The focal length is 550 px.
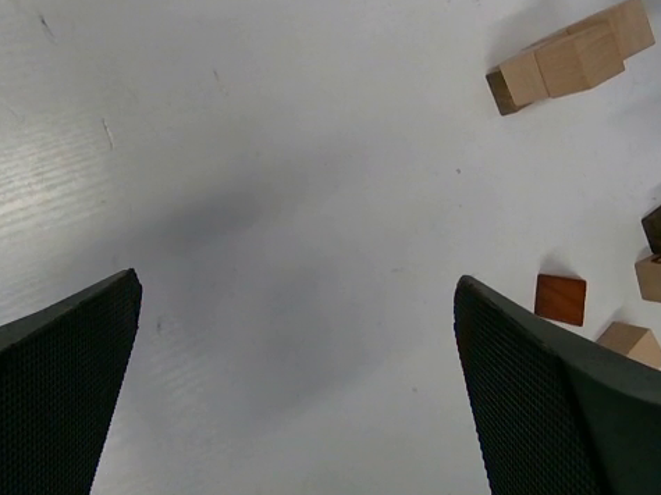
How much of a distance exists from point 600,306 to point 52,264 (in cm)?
36.7

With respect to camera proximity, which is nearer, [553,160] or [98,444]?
[98,444]

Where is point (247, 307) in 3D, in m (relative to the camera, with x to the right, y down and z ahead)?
(-0.046, 0.033, 0.302)

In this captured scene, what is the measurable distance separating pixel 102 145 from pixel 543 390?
24.3cm

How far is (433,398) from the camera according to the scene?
35.4 cm

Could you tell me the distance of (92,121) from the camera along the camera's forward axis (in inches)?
10.42

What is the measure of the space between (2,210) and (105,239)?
0.159ft

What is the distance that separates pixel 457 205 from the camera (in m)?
0.35

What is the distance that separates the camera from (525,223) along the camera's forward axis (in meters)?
0.38

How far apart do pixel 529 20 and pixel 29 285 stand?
350 mm

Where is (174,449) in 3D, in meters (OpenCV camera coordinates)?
(-0.083, 0.107, 0.291)

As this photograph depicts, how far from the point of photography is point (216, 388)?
11.72 inches

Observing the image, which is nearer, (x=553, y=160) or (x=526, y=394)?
(x=526, y=394)

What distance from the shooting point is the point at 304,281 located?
0.31 metres

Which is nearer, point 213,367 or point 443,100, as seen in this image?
point 213,367

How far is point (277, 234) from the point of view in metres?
0.31

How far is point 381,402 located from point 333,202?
0.13m

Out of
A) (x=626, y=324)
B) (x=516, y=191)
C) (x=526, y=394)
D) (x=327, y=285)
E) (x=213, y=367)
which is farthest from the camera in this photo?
(x=626, y=324)

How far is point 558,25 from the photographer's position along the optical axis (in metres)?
0.38

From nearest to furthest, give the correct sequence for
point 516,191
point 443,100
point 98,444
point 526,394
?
point 526,394, point 98,444, point 443,100, point 516,191

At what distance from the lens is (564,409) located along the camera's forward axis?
84mm

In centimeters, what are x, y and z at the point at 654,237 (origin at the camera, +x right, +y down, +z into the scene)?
(24.7, -0.8, 41.9)

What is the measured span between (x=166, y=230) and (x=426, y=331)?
0.17m
